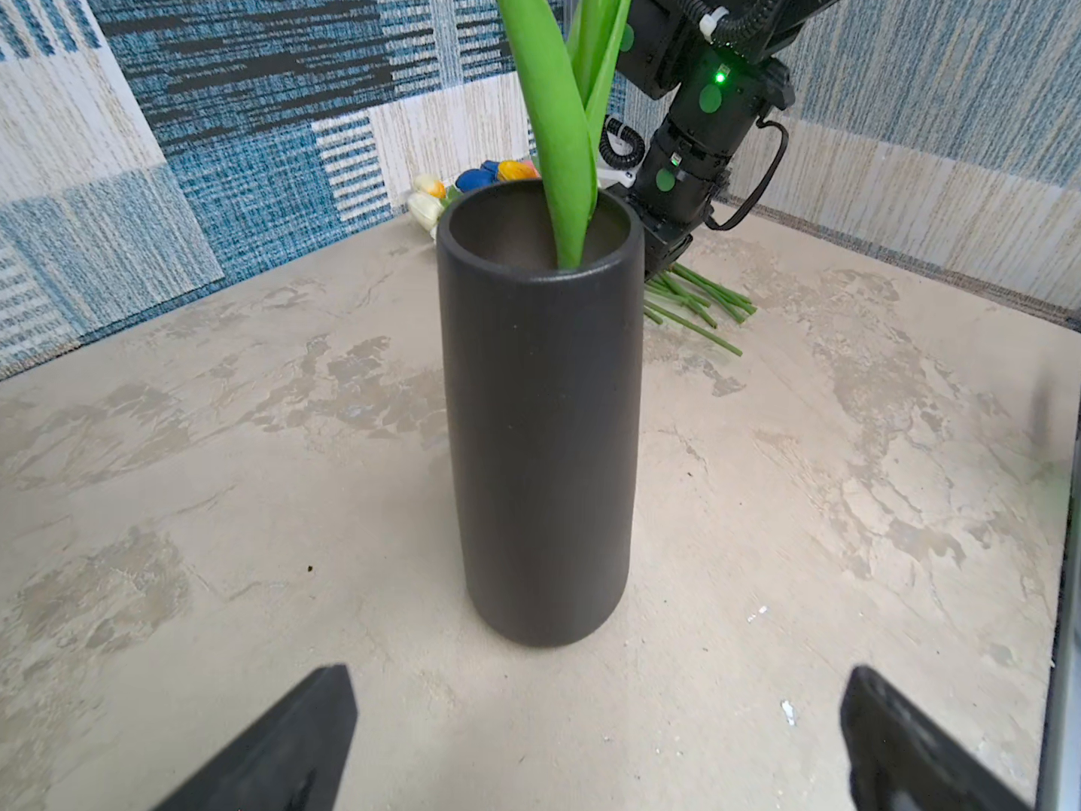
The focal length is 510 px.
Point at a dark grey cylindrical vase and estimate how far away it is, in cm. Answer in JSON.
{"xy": [537, 328], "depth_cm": 15.4}
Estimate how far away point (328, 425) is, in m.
0.40
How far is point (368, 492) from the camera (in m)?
0.35
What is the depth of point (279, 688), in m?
0.27
